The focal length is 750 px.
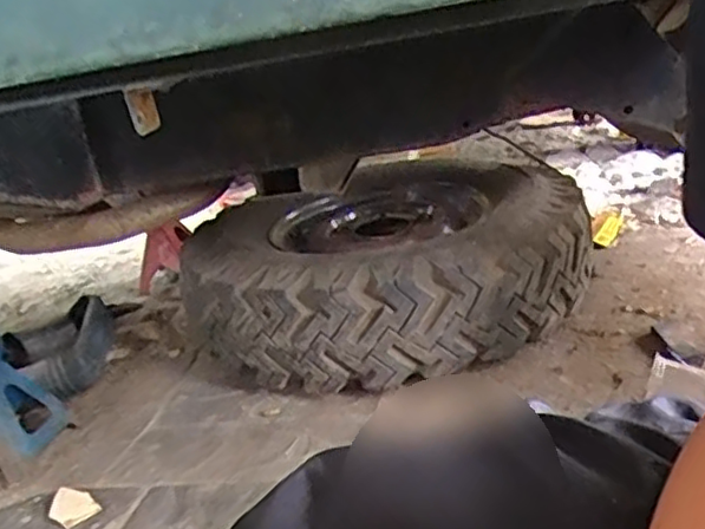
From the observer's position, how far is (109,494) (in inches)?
41.10

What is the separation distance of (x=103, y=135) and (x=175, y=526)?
19.20 inches

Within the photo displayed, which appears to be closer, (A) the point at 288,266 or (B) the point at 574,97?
(B) the point at 574,97

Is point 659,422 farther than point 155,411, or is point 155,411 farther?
point 155,411

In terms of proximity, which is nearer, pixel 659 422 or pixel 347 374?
pixel 659 422

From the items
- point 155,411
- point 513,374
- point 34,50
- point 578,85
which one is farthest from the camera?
point 155,411

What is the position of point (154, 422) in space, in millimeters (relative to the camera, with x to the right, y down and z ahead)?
(-320, 255, 1223)

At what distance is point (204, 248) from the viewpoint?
4.205 ft

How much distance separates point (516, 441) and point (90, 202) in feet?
2.12

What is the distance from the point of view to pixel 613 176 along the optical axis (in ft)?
6.01

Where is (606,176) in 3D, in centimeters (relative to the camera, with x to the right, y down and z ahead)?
(63.6, -22.1, 184.6)

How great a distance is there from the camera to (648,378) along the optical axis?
1.04 m

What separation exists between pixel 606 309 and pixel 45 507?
2.946 ft

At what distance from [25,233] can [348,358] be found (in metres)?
0.46

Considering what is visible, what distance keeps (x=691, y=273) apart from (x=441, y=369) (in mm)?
513

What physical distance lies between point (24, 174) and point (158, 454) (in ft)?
1.74

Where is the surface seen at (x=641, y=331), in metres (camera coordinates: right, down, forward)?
(0.454, 0.105, 1.153)

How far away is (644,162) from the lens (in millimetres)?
1852

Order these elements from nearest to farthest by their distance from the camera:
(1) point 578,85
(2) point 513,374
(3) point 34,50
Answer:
(3) point 34,50
(1) point 578,85
(2) point 513,374

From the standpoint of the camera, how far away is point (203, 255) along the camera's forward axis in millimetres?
1253

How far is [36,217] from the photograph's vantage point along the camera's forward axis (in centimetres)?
87.6

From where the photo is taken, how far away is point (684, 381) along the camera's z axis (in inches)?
38.46

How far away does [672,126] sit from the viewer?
0.82 m
